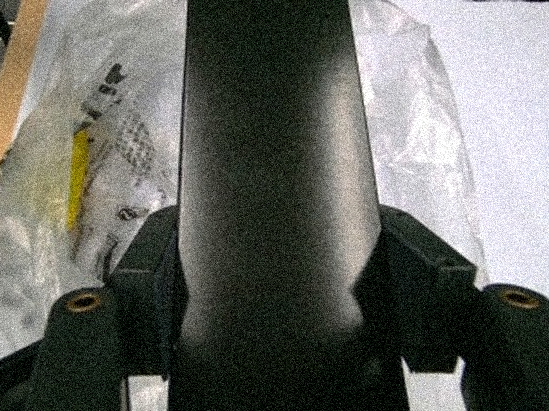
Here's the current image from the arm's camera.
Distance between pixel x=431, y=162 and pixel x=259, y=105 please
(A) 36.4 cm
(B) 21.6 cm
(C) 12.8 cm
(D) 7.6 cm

(C)

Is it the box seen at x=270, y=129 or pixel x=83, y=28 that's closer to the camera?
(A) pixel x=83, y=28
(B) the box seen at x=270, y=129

(B)

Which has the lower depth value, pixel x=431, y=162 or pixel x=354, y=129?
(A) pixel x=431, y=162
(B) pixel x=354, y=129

(B)

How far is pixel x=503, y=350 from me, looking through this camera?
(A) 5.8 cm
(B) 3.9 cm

(A)

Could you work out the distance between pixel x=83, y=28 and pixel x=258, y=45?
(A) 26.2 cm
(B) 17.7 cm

(B)

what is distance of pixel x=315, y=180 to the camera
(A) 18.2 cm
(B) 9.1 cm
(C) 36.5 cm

(B)

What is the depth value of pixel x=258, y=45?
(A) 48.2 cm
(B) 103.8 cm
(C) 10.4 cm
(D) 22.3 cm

(C)

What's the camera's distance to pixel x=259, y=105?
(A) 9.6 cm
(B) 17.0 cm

(A)

